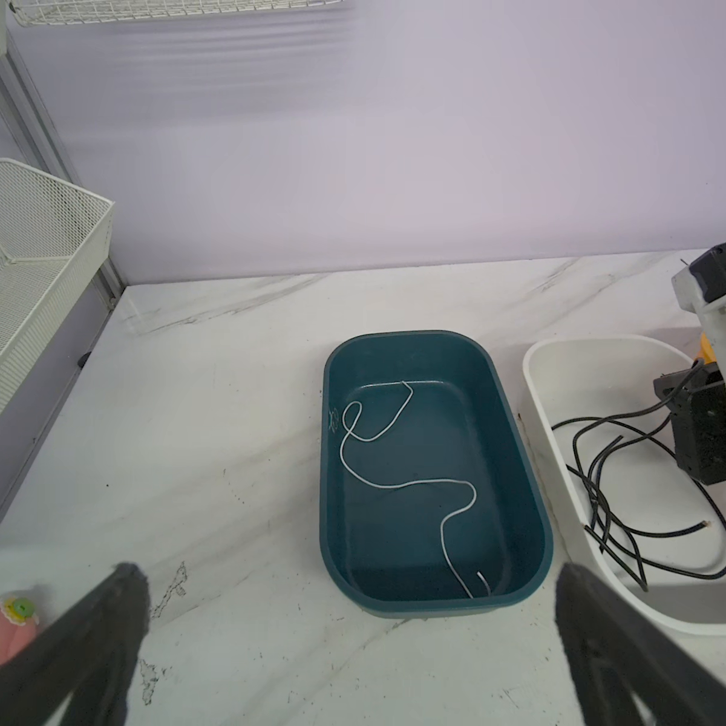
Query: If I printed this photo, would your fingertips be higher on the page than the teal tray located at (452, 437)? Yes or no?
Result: No.
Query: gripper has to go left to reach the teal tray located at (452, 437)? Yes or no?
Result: no
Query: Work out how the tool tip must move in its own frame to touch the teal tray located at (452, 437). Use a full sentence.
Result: Using the gripper's own axes, the move from the fingertips to the teal tray located at (452, 437) is 0.10 m to the right, 0.16 m down and 0.27 m forward.
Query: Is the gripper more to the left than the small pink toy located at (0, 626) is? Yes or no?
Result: no
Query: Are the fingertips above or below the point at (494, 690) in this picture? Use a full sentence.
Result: In the picture, the fingertips are above the point at (494, 690).
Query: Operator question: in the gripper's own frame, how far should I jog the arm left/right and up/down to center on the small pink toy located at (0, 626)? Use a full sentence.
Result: The in-plane displacement from the gripper axis to the small pink toy located at (0, 626) amounts to 0.25 m to the left and 0.20 m down.
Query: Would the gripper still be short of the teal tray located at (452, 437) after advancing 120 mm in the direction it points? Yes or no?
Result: yes
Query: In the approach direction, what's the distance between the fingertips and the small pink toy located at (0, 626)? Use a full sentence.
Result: In the gripper's forward direction, the gap from the tips to the small pink toy located at (0, 626) measures 0.12 m.
